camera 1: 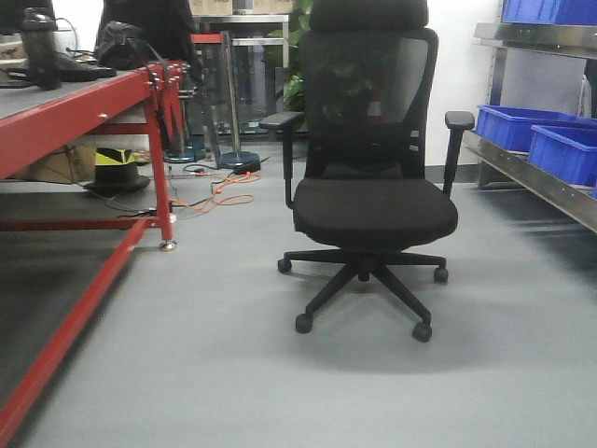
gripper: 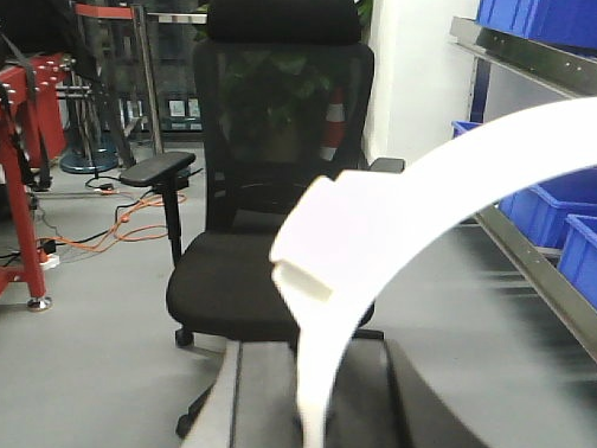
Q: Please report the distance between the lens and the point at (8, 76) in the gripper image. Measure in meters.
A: 1.79 m.
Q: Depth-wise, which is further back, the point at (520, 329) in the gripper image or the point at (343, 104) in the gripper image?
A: The point at (520, 329) in the gripper image.
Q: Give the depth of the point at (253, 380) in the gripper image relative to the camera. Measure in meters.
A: 0.09 m.
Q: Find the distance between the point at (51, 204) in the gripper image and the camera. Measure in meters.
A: 2.79 m.
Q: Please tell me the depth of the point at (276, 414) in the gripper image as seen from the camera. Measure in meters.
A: 0.09 m.
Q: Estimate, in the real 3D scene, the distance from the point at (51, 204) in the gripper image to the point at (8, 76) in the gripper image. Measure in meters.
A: 1.10 m.
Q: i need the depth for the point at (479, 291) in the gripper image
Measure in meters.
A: 2.12 m.
